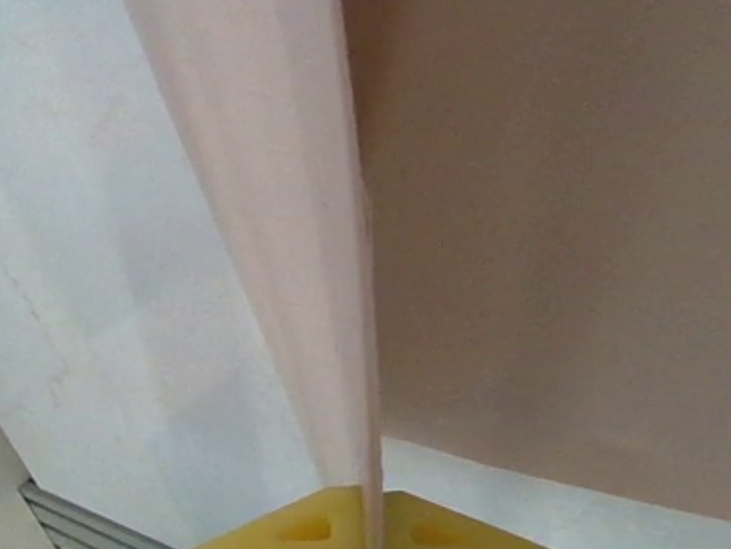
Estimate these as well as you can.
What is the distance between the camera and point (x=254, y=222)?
About 29.8 cm.
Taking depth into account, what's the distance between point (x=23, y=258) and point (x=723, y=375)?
Roughly 39.1 cm in a straight line.
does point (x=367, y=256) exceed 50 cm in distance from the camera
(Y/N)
N
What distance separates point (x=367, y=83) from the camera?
It's 22.7 cm away.
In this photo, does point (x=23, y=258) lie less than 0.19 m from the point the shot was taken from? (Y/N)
N
